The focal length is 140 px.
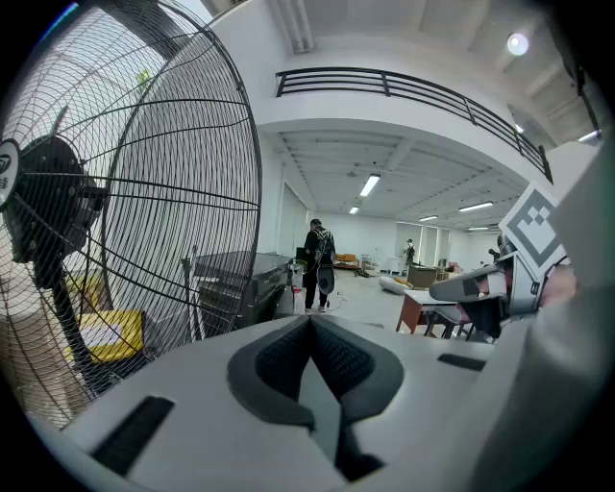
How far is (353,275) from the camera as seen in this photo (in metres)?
5.27

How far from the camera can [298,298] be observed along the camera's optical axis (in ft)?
5.07

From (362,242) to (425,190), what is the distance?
2691mm

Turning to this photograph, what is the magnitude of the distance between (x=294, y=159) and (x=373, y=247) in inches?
157.92

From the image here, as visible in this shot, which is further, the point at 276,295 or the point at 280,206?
the point at 280,206

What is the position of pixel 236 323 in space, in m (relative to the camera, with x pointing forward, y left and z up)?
(0.586, 0.334, -0.367)

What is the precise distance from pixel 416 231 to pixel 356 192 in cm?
296.5

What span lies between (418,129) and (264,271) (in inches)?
78.64

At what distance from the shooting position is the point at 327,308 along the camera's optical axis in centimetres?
251.9

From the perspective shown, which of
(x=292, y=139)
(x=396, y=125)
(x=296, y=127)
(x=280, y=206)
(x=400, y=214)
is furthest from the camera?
(x=400, y=214)

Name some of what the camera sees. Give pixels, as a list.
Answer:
- machine (234, 283)

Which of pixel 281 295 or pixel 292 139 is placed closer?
pixel 281 295

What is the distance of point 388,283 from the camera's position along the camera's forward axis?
3.60m

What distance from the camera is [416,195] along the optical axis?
3438mm

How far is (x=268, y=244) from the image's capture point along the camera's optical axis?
233.1 cm

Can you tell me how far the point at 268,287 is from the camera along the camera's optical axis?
69.1 centimetres

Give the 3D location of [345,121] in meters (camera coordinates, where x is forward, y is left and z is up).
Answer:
(1.275, -0.404, 1.355)

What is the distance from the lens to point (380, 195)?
4004 millimetres
